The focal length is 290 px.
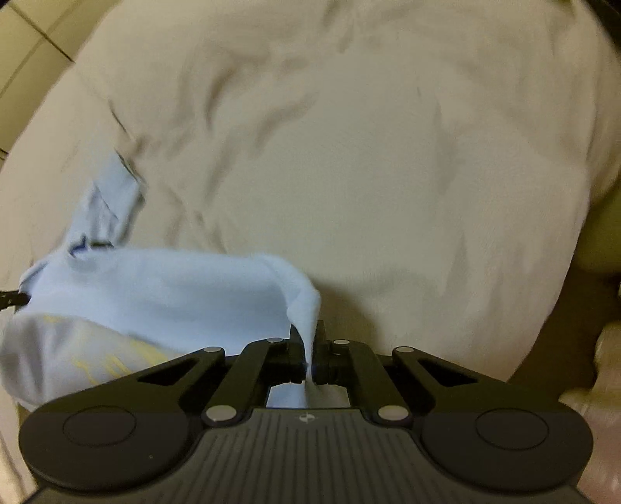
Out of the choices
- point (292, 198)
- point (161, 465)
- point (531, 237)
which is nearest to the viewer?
point (161, 465)

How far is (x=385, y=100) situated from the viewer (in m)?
0.270

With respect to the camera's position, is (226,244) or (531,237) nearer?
(531,237)

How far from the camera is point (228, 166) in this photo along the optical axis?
31.0 centimetres

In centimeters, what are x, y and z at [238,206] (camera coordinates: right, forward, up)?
(-7.7, 29.5, 6.2)

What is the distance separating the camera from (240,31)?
329 millimetres

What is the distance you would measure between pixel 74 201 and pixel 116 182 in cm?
13.0

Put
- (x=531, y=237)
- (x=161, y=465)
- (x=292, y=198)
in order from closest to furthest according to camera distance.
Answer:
(x=161, y=465), (x=531, y=237), (x=292, y=198)

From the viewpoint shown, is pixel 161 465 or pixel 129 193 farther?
pixel 129 193

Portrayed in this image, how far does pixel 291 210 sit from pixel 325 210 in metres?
0.034

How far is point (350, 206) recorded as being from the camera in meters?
0.262

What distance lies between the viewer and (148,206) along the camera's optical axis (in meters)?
0.326

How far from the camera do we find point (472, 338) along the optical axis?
209 millimetres

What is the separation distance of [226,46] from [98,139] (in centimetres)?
30.0

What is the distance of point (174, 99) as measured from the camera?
344 mm

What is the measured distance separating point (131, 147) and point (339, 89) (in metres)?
0.325

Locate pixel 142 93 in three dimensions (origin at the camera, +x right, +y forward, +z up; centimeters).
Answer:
(-29.6, 37.4, 29.9)

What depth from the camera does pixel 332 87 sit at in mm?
294

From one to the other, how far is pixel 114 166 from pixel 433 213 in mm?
453

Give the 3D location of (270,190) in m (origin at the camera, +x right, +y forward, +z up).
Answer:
(-0.043, 0.289, 0.076)

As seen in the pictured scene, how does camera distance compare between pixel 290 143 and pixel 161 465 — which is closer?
pixel 161 465

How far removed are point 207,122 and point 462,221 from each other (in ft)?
1.057

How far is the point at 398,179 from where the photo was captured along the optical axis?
0.255 m
